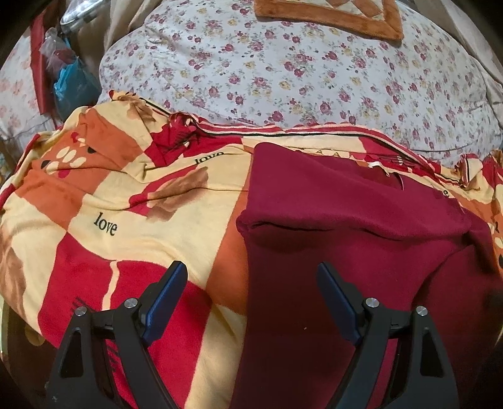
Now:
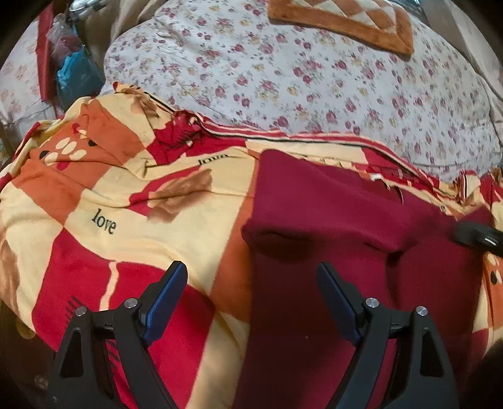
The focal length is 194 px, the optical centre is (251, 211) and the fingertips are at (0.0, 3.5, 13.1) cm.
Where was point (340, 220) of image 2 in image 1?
[337, 207]
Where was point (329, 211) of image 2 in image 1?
[325, 199]
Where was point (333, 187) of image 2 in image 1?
[330, 177]
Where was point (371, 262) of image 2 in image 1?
[372, 249]
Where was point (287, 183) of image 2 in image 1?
[281, 174]
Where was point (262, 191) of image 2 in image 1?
[256, 183]
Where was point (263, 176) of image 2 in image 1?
[256, 169]
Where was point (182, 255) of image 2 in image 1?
[179, 251]
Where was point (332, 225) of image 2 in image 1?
[329, 213]
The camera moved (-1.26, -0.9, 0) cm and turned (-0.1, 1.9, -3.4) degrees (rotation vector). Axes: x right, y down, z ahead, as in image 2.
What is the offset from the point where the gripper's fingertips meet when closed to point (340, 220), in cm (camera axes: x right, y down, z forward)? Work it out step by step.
In image 1: (337, 207)
Lens distortion: too large to triangulate
Depth by eye ≈ 19.4 cm
Right of the camera ≈ 9.6 cm
Down from the camera ≈ 1.0 cm
Offset = (right, down, depth) - fingertips = (9.6, 1.0, 19.4) - (0.0, 3.5, 13.1) = (9.6, -2.5, 6.3) cm
Is that point where the fingertips would close? no
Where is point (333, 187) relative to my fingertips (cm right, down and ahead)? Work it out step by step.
In image 1: (330, 177)
Lens distortion: small
With the camera's turn undone = (330, 177) rotated by (0.1, -1.9, 3.4) degrees = (324, 182)
Parallax in x = 324 - 333 = -9 px, too small to triangulate
Depth by eye ≈ 22.7 cm
Right of the camera ≈ 10.2 cm
Down from the camera ≈ -2.9 cm
Offset = (right, down, depth) - fingertips = (10.2, -2.9, 22.7) - (0.0, 3.5, 13.1) = (10.2, -6.4, 9.6) cm
Is that point where the fingertips would close? no
